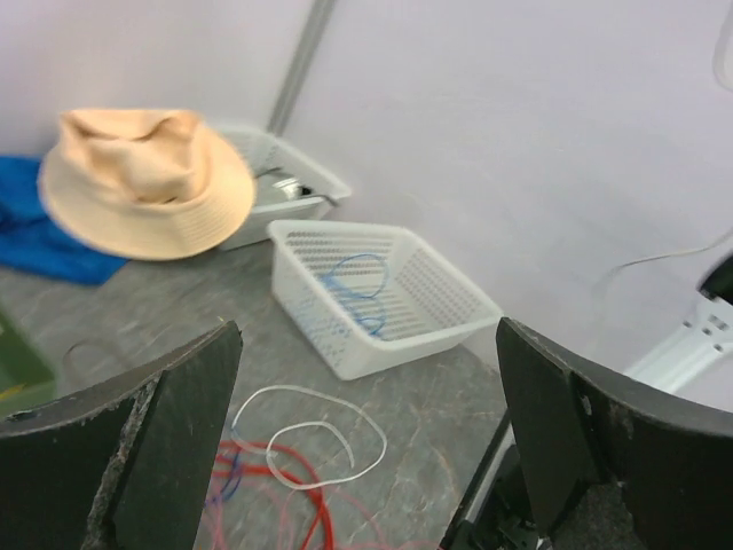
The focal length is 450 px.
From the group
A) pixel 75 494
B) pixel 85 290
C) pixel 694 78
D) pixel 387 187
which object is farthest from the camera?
pixel 387 187

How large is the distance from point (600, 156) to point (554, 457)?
70.8 cm

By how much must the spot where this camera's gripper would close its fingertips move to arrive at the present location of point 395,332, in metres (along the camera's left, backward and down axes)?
(-0.039, -0.590, 0.074)

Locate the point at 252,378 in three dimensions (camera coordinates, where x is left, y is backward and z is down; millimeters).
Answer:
(140, -522, 119)

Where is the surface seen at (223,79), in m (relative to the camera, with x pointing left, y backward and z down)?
(0.271, -0.810, -0.358)

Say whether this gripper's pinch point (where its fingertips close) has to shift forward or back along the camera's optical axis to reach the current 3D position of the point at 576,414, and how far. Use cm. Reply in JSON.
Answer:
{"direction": "back", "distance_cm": 5.8}

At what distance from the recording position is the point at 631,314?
71.8cm

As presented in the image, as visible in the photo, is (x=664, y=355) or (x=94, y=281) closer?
(x=664, y=355)

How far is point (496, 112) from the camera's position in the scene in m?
0.76

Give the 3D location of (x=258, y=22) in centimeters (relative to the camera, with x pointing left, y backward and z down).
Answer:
(20.4, -79.1, -45.2)

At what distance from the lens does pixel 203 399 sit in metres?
0.12

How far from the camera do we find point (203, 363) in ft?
0.38

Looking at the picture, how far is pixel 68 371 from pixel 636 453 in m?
0.49

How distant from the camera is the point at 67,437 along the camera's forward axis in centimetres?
6.6

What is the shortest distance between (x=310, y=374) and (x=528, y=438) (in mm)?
476

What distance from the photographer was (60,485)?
64mm

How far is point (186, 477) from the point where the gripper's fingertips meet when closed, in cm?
6.8

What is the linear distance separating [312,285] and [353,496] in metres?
0.24

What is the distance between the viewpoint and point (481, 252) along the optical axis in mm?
819

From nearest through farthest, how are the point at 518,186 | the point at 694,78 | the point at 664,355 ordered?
the point at 664,355, the point at 694,78, the point at 518,186

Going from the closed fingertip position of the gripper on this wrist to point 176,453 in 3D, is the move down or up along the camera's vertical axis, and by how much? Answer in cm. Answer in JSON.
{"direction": "down", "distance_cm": 2.1}

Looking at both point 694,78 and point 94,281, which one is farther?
point 694,78

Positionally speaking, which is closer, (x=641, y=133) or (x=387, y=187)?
(x=641, y=133)

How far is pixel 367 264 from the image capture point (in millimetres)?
820

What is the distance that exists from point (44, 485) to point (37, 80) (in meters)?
0.71

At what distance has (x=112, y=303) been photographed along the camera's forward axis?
1.694 ft

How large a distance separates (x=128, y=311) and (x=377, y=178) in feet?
1.73
